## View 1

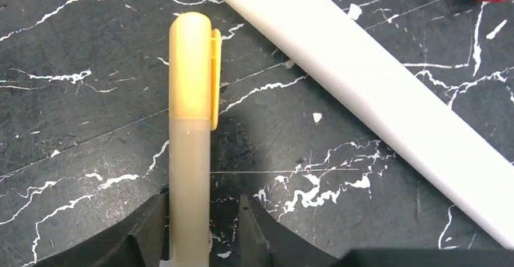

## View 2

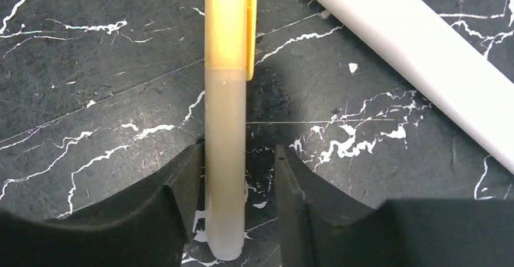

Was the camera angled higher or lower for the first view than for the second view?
higher
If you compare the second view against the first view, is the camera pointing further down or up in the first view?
up
